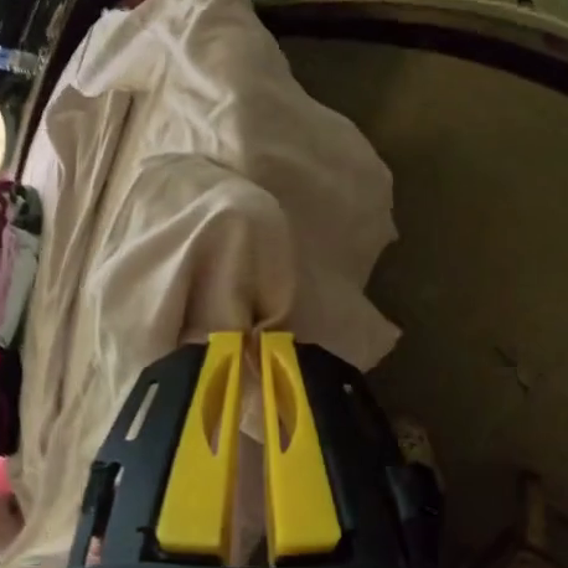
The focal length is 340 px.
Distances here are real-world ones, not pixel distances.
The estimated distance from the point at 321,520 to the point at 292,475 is 1.2 centimeters.
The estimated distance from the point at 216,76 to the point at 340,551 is 28.0 centimeters.
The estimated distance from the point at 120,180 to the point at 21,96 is 140.3 centimeters.
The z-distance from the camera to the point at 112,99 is 33.5 centimeters.
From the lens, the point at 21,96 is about 110.6 centimeters away.
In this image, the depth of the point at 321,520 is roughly 5.8 centimeters.
